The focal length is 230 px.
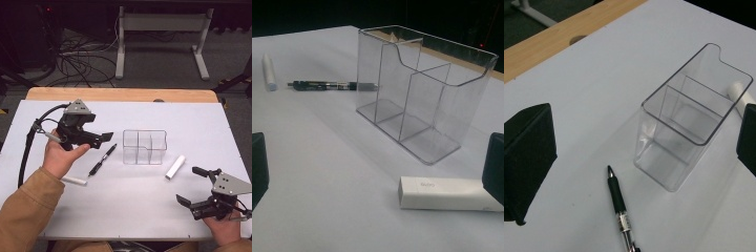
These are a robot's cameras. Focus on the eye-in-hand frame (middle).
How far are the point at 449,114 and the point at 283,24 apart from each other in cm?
80.9

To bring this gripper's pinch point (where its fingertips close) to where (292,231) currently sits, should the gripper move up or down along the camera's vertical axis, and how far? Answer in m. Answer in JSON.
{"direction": "down", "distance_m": 0.071}

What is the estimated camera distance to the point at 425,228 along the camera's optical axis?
176 millimetres

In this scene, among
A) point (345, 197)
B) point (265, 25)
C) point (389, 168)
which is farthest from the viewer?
point (265, 25)

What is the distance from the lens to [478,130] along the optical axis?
293 millimetres

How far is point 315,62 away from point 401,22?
1.293m

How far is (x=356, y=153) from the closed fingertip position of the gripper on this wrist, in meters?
0.126

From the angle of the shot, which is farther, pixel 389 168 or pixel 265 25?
pixel 265 25

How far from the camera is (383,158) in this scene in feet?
0.766

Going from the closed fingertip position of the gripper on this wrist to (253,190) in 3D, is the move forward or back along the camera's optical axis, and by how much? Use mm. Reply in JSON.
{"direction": "back", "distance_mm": 37}

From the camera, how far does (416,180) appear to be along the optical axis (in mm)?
188

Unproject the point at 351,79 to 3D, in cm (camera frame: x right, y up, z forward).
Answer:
(-4.6, 7.9, 38.4)

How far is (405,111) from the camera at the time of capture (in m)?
0.227

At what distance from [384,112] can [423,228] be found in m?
0.123

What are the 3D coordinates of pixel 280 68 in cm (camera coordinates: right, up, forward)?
(-17.5, 10.3, 39.3)

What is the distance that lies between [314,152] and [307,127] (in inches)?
1.78

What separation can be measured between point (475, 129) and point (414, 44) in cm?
12.9

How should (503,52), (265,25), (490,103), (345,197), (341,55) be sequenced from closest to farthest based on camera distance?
(345,197)
(490,103)
(341,55)
(265,25)
(503,52)

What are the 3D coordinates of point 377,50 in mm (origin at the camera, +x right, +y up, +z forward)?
(-1, 76, 228)

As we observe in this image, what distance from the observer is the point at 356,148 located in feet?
0.793

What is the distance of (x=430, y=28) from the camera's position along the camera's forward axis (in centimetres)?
163.6

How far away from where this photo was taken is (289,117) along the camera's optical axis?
27.3 centimetres

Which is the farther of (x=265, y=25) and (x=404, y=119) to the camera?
(x=265, y=25)

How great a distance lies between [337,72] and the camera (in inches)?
15.78

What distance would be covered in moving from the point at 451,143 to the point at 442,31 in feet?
5.220

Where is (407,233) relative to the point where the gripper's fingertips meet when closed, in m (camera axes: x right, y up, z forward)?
(0.026, -0.072, 0.058)
